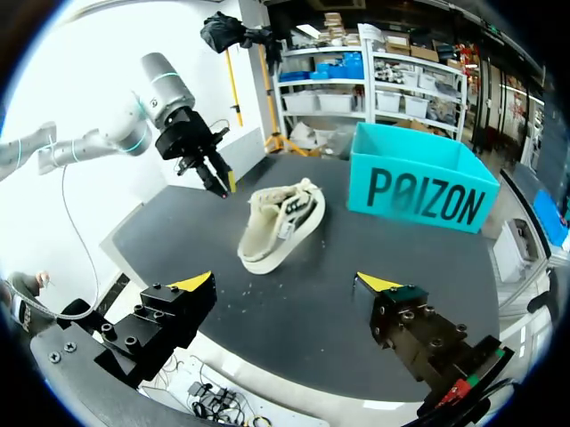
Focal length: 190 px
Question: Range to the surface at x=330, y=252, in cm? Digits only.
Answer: 36.9

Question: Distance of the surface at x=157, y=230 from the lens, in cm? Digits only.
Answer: 49.9

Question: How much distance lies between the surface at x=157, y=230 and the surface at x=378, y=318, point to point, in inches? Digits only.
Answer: 24.6

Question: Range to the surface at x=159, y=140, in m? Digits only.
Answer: 0.228

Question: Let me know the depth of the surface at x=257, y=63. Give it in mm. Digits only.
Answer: 1817

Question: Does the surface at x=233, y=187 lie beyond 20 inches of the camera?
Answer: no

